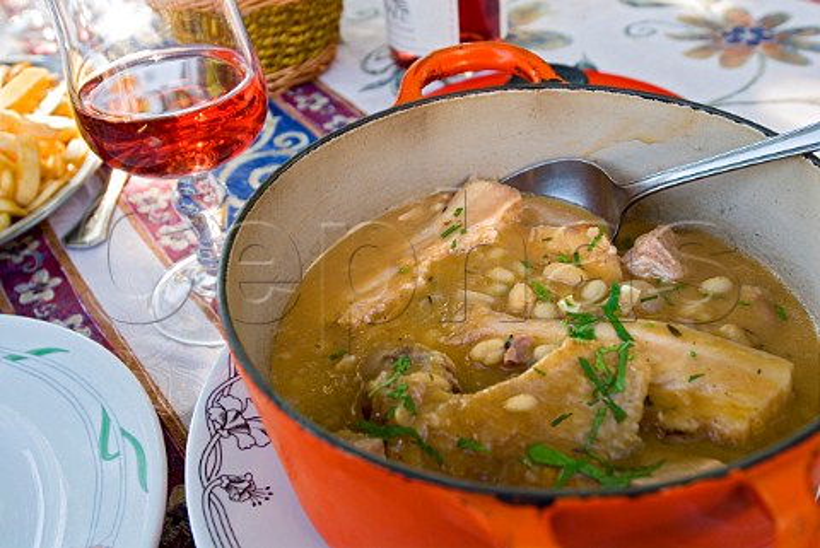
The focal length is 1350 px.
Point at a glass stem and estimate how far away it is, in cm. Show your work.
Location: (205, 226)
Opposite edges: (199, 173), (209, 297)
Span in the image = √((209 - 199)² + (297 - 173)²) = 124 px
Real span ≈ 6.7 cm
Distance = focal length · real span / span in the image = 1350 · 6.7 / 124 = 72.9 cm
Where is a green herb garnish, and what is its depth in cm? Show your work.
Location: (586, 468)
Opposite edges: (527, 456), (648, 477)
Span in the image = √((648 - 527)² + (477 - 456)²) = 123 px
Real span ≈ 4.6 cm
Distance = focal length · real span / span in the image = 1350 · 4.6 / 123 = 50.5 cm
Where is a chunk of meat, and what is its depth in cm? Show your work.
Location: (679, 374)
Opposite edges: (470, 316), (784, 402)
Span in the image = √((784 - 470)² + (402 - 316)²) = 326 px
Real span ≈ 13.3 cm
Distance = focal length · real span / span in the image = 1350 · 13.3 / 326 = 55.1 cm
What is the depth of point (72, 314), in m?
0.73
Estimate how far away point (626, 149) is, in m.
0.67
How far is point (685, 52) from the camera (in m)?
0.90
